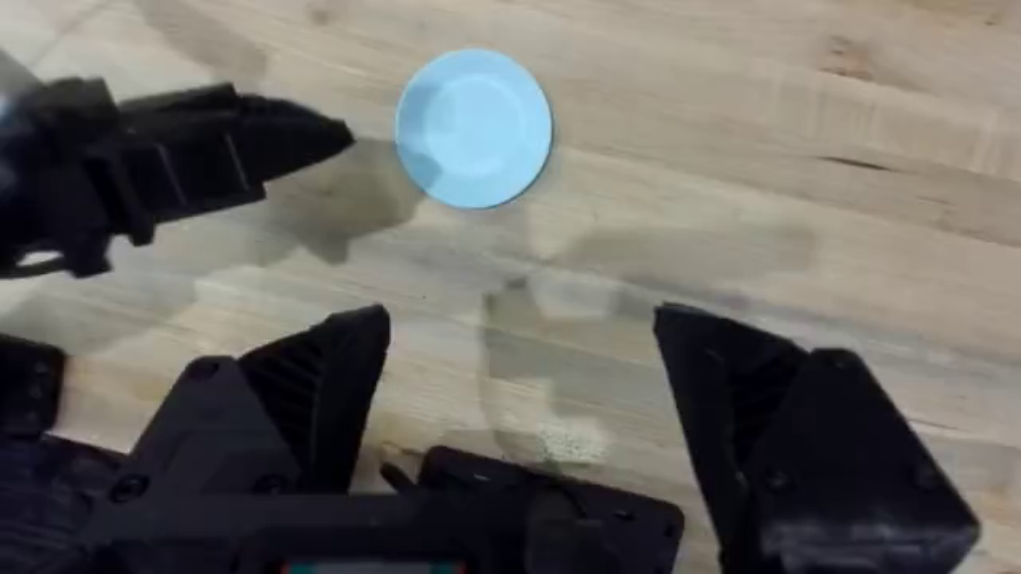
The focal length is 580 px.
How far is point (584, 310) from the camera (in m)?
0.436
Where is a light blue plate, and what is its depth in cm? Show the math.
Location: (473, 109)
Edges: (474, 50), (474, 208)
Span in pixels = 208 - 50 = 158 px
True span ≈ 11.4 cm
Distance = focal length × true span / span in pixels = 580 × 11.4 / 158 = 41.8 cm
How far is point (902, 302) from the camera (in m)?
0.423
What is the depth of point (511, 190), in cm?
42.5
